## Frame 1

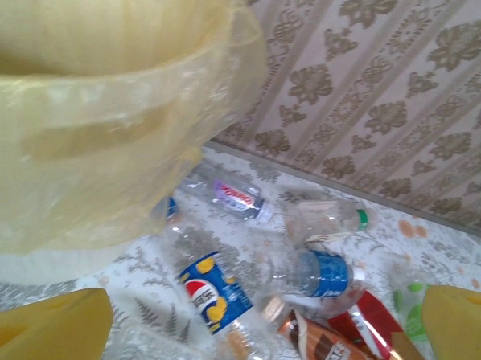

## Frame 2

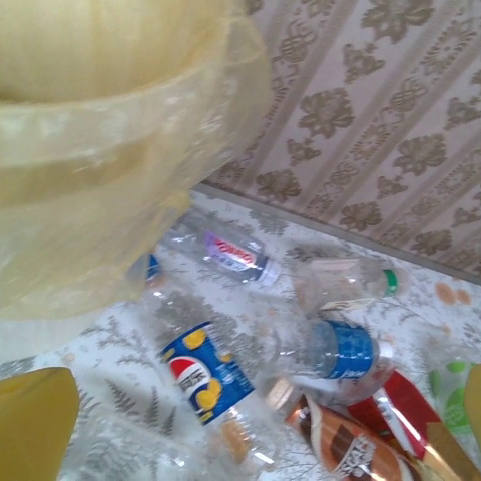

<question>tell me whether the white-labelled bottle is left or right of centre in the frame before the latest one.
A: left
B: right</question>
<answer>B</answer>
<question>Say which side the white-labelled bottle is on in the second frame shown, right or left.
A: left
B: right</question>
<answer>B</answer>
